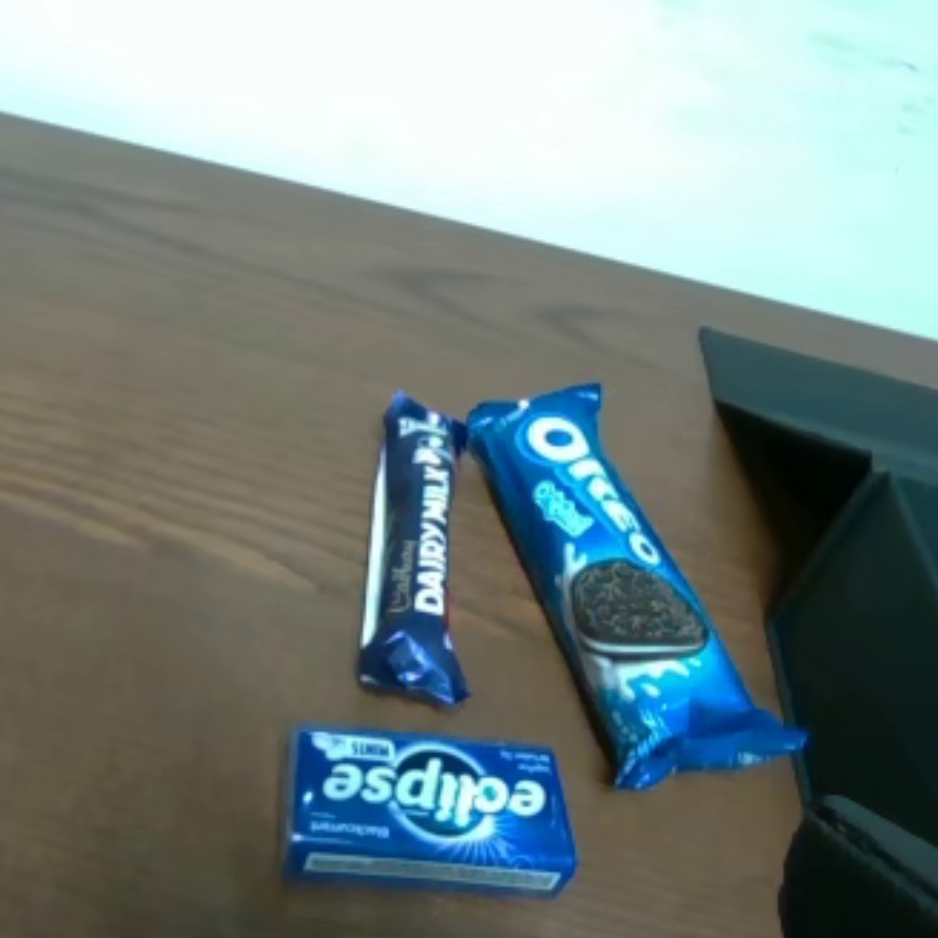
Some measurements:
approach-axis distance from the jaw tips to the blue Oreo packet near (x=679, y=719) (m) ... 0.146
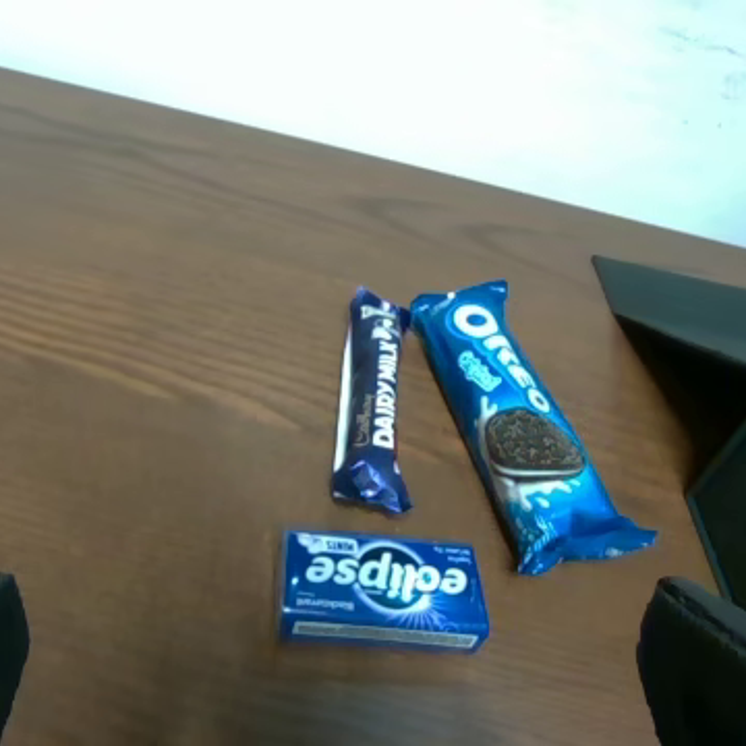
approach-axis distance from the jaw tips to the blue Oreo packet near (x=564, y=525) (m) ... 0.145
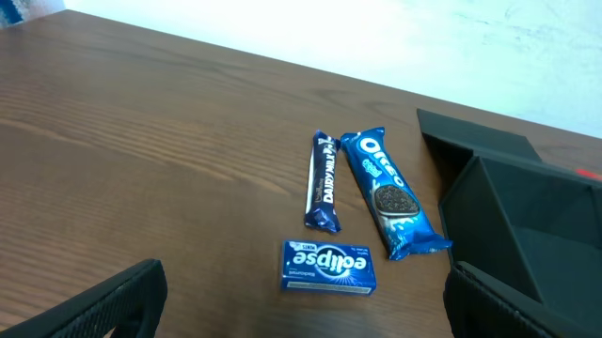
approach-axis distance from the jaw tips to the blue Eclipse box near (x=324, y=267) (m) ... 0.115
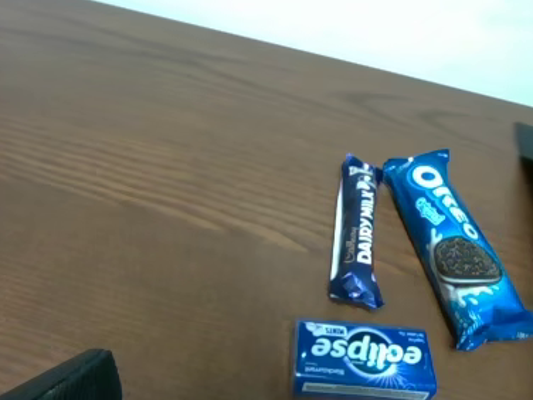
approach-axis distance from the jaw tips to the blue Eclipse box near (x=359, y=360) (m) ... 0.115
